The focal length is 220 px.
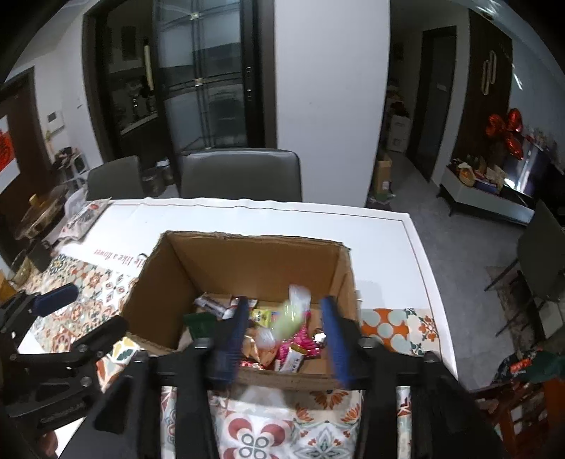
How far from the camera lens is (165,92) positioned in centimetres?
105.3

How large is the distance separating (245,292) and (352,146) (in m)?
1.13

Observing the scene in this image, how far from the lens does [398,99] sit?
247.8 centimetres

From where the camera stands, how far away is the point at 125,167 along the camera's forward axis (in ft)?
2.17

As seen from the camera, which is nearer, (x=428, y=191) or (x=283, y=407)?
(x=283, y=407)

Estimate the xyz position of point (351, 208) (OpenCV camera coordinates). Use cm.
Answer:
(17.1, -9.0, 54.8)

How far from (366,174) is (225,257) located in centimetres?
123.3

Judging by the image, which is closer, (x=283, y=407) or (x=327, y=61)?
(x=283, y=407)

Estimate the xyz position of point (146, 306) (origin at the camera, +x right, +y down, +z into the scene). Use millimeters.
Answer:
(-168, 76, 216)

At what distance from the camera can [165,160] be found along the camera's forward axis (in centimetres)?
209.4

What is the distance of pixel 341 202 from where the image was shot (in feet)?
4.71

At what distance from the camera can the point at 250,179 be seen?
59.2cm

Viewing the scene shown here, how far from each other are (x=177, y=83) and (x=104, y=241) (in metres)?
1.20

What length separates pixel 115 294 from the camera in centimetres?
35.5

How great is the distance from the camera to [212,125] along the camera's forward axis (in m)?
1.25

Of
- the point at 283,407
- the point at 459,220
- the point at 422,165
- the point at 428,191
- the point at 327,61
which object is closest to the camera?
the point at 283,407

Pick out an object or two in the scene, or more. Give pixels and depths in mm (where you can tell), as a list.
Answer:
- open cardboard box (247,261): 279 mm
- pale green wrapped snack (291,314)

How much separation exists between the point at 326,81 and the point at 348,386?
1242mm
